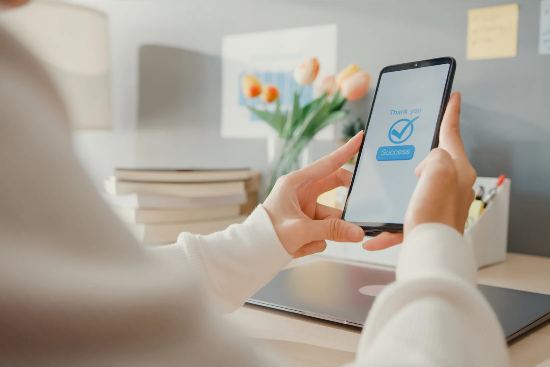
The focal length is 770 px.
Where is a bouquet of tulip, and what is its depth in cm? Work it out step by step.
Pixel: (307, 114)
Edge pixels: (268, 189), (357, 67)
Apparent span = √((357 - 268)² + (189 - 67)²) = 151 px
Actual span ≈ 20.2 cm
Depth = focal length · actual span / apparent span = 770 · 20.2 / 151 = 103.0 cm
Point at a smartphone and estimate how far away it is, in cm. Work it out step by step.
Pixel: (396, 141)
Edge pixels: (365, 232), (428, 60)
Apparent span = √((428 - 365)² + (232 - 60)²) = 183 px
Actual span ≈ 17.2 cm
Depth = focal length · actual span / apparent span = 770 · 17.2 / 183 = 72.4 cm
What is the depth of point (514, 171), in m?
0.936
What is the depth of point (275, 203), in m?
0.727
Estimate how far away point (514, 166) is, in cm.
93.5
